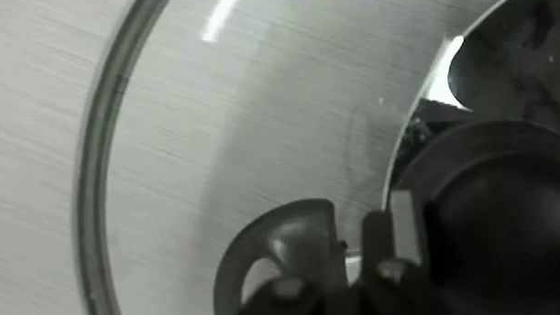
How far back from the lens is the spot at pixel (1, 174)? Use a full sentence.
The spot at pixel (1, 174) is at a depth of 45.6 cm.
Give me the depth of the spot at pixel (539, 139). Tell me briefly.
The depth of the spot at pixel (539, 139) is 16.4 cm.
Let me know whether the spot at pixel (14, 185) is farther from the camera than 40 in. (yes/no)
No.
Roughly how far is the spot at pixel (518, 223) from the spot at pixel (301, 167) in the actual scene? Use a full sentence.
Taking depth into account, the spot at pixel (518, 223) and the spot at pixel (301, 167) are 24.7 cm apart.
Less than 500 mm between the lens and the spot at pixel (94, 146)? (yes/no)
Yes.
